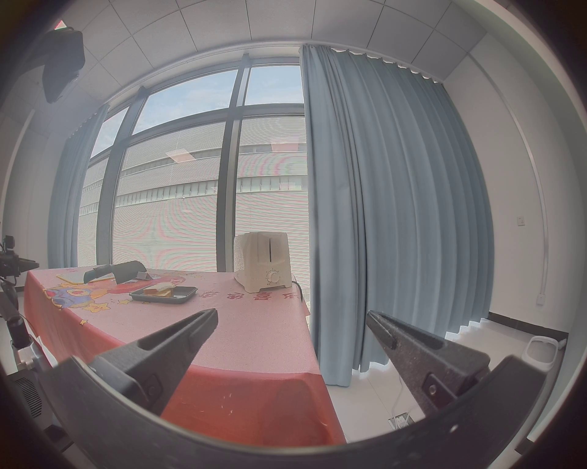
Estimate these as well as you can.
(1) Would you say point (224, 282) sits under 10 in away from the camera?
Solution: No.
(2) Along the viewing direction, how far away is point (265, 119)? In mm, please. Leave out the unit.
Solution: 1107
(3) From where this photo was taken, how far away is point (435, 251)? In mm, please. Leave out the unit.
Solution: 894
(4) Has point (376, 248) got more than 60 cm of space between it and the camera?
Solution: Yes.
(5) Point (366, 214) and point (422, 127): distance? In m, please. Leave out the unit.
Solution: 1.027
